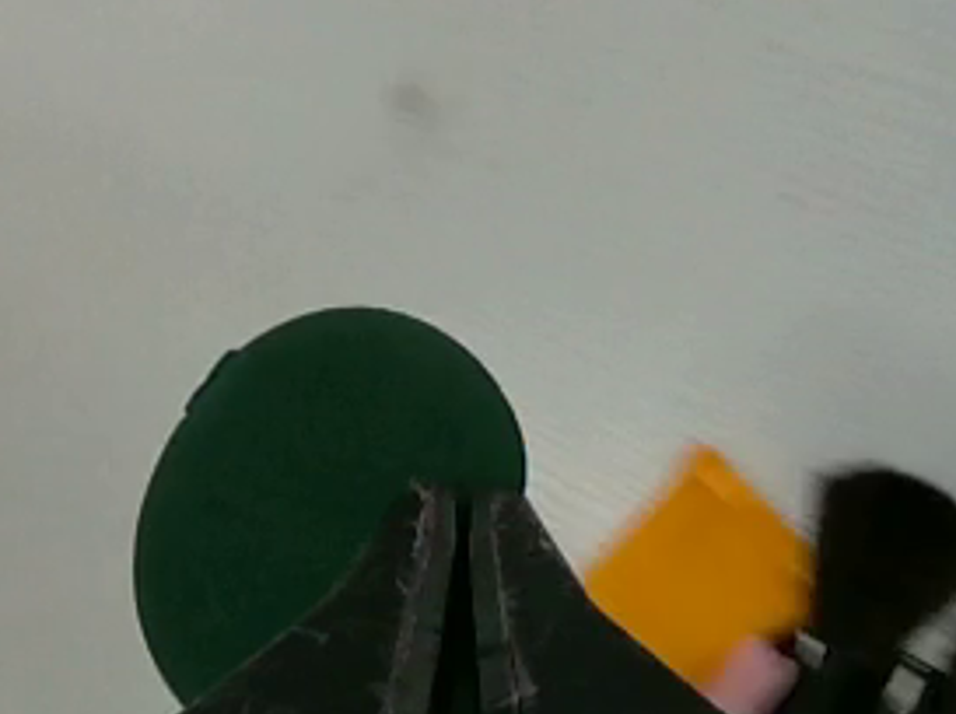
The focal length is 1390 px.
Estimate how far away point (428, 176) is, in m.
0.360
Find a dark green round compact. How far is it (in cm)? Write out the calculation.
Location: (351, 404)
Endpoints: (135, 575), (474, 357)
Size in the image = sqrt((474 - 135)**2 + (575 - 357)**2) = 403 px
True size ~ 4.6 cm
Depth = focal length * true size / size in the image = 1390 * 4.6 / 403 = 15.9 cm
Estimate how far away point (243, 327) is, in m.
0.364
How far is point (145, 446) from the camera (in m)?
0.362
